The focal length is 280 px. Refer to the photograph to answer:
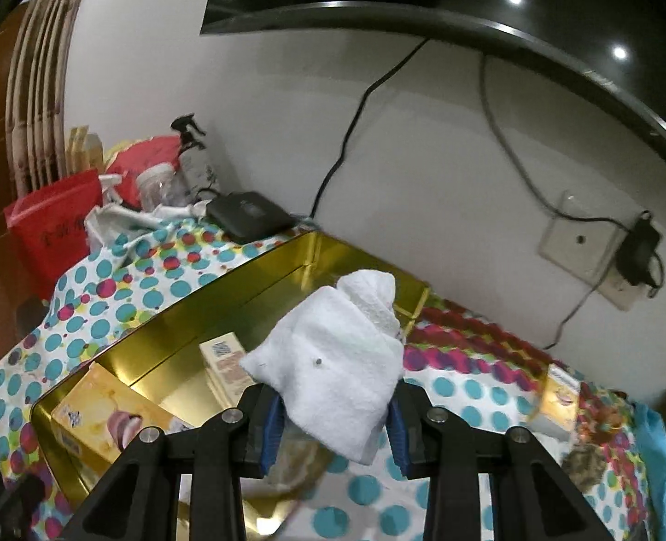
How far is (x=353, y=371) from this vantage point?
85 mm

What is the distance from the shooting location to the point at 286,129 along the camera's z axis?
1.274 feet

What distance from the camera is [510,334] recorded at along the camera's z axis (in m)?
0.321

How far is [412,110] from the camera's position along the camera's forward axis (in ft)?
0.959

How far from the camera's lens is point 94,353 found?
0.184m

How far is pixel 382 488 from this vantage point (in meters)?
0.154

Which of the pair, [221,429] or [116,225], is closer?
[221,429]

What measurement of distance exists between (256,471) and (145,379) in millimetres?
180

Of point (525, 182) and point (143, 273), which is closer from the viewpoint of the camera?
point (525, 182)

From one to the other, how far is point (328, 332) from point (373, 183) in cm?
30.6

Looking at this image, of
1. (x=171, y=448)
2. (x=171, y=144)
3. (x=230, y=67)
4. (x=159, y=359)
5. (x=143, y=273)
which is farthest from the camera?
(x=171, y=144)

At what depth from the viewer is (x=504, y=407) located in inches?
8.79

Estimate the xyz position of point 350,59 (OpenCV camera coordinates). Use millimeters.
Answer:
(22, -277, 295)

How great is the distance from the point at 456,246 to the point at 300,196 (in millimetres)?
240

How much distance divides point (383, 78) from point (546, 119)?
18.8 centimetres

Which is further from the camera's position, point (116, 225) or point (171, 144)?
point (171, 144)

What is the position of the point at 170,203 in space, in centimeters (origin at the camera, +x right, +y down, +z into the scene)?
(-25.4, -10.9, 38.5)

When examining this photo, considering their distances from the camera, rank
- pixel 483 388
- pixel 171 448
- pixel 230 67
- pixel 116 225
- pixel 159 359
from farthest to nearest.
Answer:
pixel 230 67
pixel 116 225
pixel 483 388
pixel 159 359
pixel 171 448

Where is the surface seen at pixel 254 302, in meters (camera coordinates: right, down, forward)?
(-0.080, 0.032, 0.279)

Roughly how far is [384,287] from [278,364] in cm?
4.7

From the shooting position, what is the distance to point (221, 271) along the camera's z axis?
31.5 centimetres

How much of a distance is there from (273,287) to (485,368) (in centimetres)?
25.0

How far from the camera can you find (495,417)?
21.3cm
